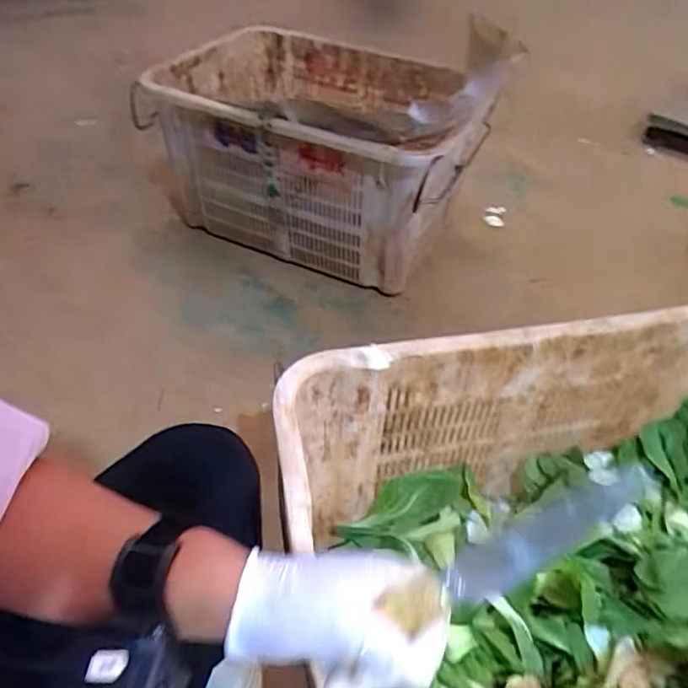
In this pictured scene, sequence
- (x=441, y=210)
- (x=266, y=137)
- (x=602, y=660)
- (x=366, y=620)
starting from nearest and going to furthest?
1. (x=366, y=620)
2. (x=602, y=660)
3. (x=266, y=137)
4. (x=441, y=210)

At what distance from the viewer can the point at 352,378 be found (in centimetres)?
62.1

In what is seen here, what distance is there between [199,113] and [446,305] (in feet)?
2.23

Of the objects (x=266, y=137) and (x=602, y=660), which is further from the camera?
(x=266, y=137)

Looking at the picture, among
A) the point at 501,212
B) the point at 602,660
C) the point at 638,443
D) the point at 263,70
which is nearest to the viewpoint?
the point at 602,660

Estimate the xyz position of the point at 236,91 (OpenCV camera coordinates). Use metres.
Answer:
(-0.258, -0.607, 1.351)

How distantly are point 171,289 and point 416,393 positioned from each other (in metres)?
0.77

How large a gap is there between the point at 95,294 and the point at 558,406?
0.94 metres

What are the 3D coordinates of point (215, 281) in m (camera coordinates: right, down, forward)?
(-0.293, -0.143, 1.279)

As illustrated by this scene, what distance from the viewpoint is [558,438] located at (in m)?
0.83

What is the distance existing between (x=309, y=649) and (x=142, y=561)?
0.352 ft

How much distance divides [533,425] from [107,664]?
624 mm

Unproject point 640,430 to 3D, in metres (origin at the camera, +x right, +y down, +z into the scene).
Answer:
(0.447, 0.130, 0.848)

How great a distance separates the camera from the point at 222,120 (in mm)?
1072

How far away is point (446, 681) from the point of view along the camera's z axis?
659mm

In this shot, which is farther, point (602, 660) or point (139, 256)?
point (139, 256)

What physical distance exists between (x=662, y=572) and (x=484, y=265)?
2.722 feet

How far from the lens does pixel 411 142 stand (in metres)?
1.04

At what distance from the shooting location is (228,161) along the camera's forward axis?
1149mm

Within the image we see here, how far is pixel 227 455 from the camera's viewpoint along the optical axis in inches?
18.44

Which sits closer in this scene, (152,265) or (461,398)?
(461,398)

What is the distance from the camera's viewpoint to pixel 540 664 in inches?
26.65

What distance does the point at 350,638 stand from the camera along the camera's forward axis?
28.9 centimetres
